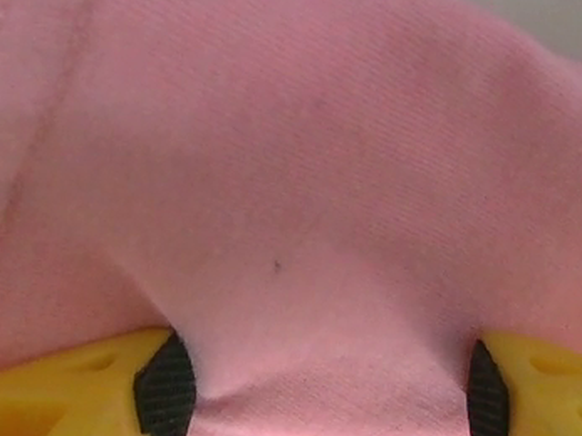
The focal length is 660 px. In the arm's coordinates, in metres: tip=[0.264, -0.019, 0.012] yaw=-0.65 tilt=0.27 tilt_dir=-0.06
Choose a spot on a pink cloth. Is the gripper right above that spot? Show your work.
Pink cloth: at (99, 106)
Spot straight below the gripper: (323, 361)
Offset right in the picture ≈ -0.027 m
Offset up in the picture ≈ 0.039 m
Picture right, in the arm's axes = (cos(yaw), sin(yaw)) = (cos(-0.65), sin(-0.65)) = (0.796, -0.605)
Picture up, in the arm's axes = (-sin(yaw), cos(yaw)) = (0.605, 0.796)
Move = offset right × picture right + offset up × picture up = -0.027 × (0.796, -0.605) + 0.039 × (0.605, 0.796) = (0.002, 0.047) m
Target = tip + move = (0.264, -0.019) + (0.002, 0.047) = (0.266, 0.028) m
Distance to move = √(0.002² + 0.047²) = 0.047 m
Lined up (within 0.02 m)? 0.047 ≥ 0.02, so no
